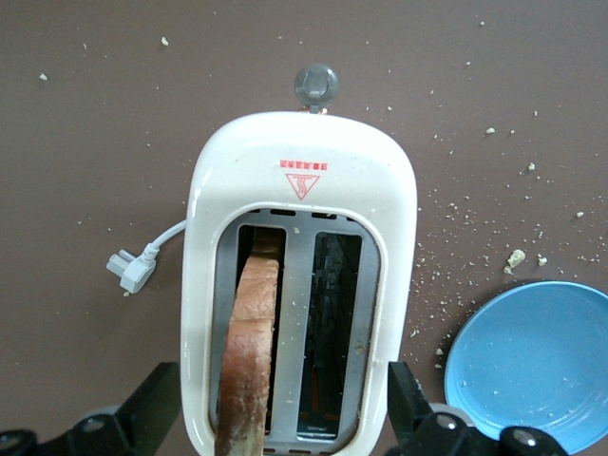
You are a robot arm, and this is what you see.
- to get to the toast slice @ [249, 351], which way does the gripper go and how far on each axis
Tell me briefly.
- 1.1 cm left, 1.9 cm up and 2.4 cm back from the fingertips.
